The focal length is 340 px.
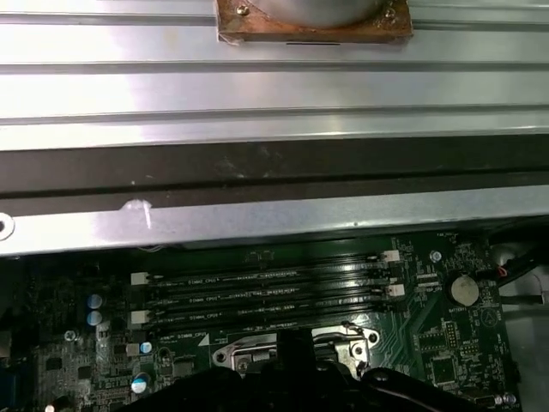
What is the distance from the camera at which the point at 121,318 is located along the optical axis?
0.20m

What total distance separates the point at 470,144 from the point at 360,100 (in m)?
0.21

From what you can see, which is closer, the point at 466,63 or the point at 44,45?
the point at 44,45

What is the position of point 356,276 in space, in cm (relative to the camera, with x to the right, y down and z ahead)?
(5.3, 4.2, 21.8)

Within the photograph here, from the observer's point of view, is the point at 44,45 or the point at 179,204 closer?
the point at 179,204

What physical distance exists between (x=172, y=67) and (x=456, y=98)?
23.1 cm

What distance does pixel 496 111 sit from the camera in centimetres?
28.6

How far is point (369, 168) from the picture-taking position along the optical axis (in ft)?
0.23

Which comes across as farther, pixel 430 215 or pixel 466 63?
pixel 466 63

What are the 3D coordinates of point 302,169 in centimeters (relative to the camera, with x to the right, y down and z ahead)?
(0.6, -0.8, 6.6)

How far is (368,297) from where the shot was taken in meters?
0.22

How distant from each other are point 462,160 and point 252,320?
16.3cm

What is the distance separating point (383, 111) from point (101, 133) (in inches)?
8.37

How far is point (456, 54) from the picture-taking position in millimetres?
291

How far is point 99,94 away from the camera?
0.783 feet

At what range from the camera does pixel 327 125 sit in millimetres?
263

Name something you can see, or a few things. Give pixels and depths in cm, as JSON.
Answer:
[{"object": "coin cell battery", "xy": [465, 289], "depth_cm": 22.4}, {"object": "green motherboard", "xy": [445, 343], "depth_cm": 22.1}, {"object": "slatted metal tabletop", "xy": [274, 93], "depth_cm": 26.1}, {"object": "copper-coloured mounting plate", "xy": [314, 27], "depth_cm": 26.5}, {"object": "computer case", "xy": [274, 172], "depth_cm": 6.5}]

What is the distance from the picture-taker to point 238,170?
6.4 centimetres
